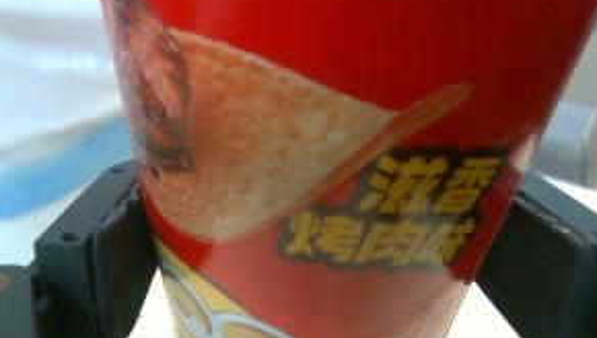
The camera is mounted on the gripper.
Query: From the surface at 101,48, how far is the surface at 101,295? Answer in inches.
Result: 5.9
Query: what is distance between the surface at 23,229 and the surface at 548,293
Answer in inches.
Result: 9.1
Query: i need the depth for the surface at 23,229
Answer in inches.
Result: 8.7
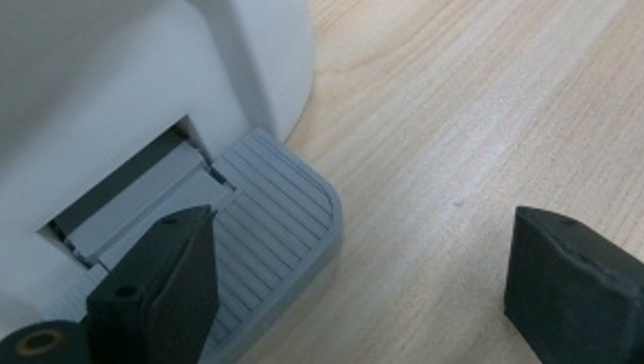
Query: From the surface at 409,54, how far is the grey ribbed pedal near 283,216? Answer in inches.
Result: 3.1
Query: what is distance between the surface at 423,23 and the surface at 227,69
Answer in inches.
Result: 3.5
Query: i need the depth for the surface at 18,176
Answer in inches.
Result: 3.6
